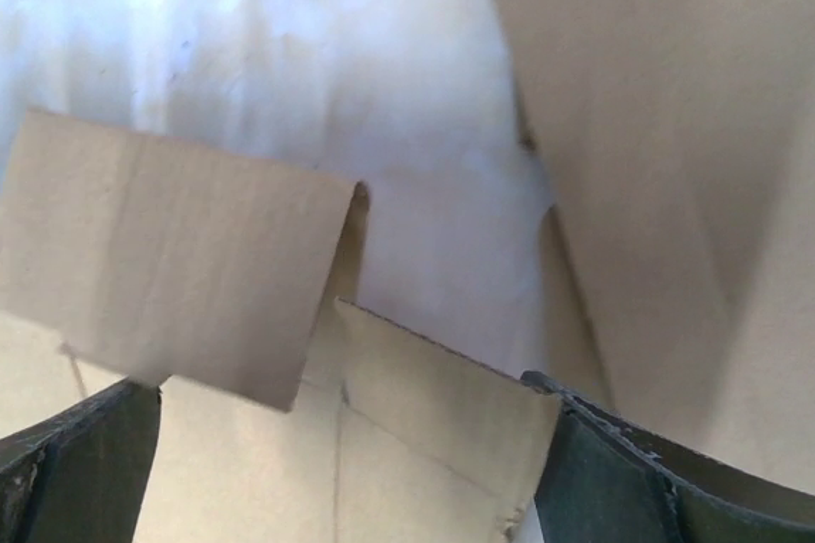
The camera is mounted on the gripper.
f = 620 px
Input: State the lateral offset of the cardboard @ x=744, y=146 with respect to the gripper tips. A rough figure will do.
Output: 91 millimetres right
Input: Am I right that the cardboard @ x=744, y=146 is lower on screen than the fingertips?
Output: no
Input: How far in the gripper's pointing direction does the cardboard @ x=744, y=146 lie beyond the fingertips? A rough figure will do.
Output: 32 millimetres
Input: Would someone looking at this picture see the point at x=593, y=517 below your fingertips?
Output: yes
